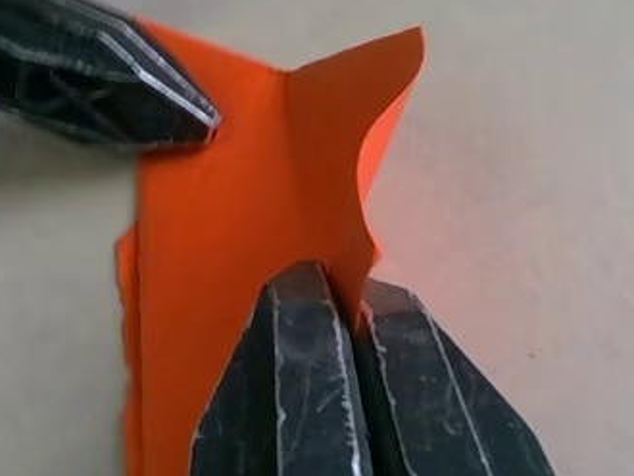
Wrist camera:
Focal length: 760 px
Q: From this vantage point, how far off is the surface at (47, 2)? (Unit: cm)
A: 13.6 cm
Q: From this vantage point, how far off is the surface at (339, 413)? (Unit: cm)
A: 6.7 cm
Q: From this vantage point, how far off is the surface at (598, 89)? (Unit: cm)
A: 14.6 cm
